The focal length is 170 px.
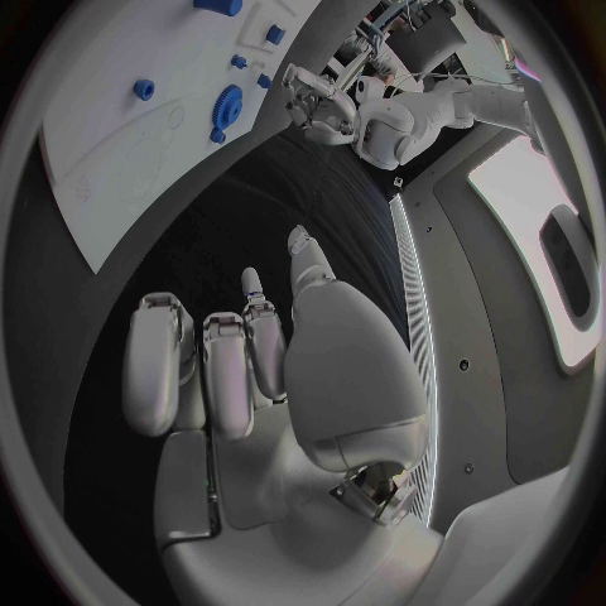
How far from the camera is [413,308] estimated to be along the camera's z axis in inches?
51.31

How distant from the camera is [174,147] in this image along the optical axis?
5.70 inches

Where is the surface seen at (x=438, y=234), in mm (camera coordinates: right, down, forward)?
(1483, -581, 1377)

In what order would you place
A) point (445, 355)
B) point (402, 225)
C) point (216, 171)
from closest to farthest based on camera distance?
point (216, 171) → point (445, 355) → point (402, 225)

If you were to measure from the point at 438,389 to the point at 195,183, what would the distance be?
1449 millimetres

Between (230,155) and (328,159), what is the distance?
148.8 cm

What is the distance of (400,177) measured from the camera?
225.7cm

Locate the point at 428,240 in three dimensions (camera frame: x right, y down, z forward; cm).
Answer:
(140.5, -53.9, 146.9)

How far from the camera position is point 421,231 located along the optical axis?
160.9cm

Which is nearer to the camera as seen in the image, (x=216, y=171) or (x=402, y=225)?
(x=216, y=171)

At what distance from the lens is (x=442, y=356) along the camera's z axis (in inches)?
36.68

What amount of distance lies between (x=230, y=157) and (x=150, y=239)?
0.250m

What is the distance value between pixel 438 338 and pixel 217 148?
149.4 centimetres

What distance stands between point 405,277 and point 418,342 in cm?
63.7

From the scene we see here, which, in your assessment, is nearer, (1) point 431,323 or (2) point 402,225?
(1) point 431,323

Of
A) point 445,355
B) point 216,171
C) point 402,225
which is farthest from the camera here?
point 402,225

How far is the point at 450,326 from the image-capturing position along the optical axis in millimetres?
966

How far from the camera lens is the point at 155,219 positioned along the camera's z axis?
0.201m

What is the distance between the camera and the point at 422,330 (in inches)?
45.29

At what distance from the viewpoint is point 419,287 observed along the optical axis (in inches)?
53.13

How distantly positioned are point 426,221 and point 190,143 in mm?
2278

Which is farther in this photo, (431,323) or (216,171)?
(431,323)

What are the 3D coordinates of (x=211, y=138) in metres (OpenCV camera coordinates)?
(-0.138, -0.211, 0.203)
